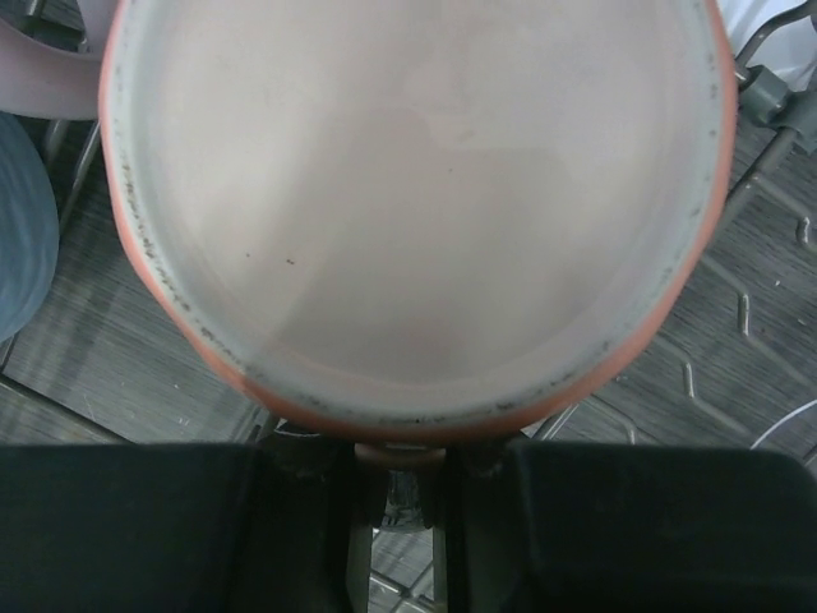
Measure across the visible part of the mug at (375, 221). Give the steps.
Physical size: about 9.5 cm
Edges: (116, 221), (715, 221)
Size in pixels = 715 - 116 = 599 px
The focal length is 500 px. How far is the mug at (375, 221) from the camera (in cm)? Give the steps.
Depth = focal length * physical size / size in pixels = 500 * 9.5 / 599 = 7.9 cm
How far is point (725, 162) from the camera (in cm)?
7.8
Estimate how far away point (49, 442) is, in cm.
22.6
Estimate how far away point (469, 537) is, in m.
0.06
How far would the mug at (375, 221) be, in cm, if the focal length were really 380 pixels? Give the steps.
Depth = focal length * physical size / size in pixels = 380 * 9.5 / 599 = 6.0 cm
